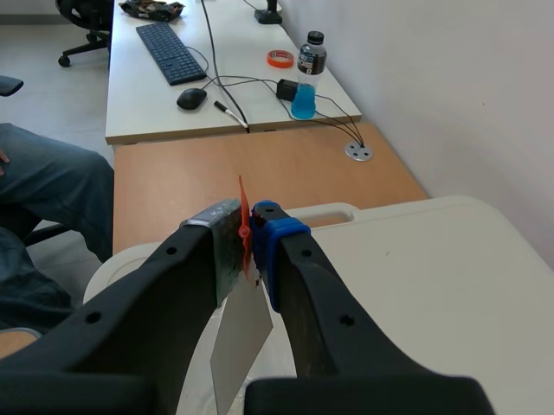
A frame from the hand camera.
Input: What depth does the camera see the spot at (243, 216) at? A rough figure will do. Spell it out.
Output: twelve centimetres
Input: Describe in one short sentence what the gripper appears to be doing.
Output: The gripper appears to be holding a small, thin orange object between its fingertips above a white surface.
Input: Tell me how far it is between the point at (26, 117) and the spot at (243, 216). A rough figure will do. Spell it out.
Output: two hundred thirty-six centimetres
Input: How far away from the viewer does the point at (29, 239) sit? A rough figure will do. Spell it out.
Output: one hundred twenty-six centimetres
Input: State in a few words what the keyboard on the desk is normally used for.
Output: Typing on a computer
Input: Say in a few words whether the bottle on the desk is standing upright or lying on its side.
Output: Standing upright
Input: Estimate depth: the point at (60, 241). A rough figure will do. Spell it out.
Output: one hundred forty-four centimetres
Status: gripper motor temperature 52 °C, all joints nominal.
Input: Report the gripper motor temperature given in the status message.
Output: 52 °C
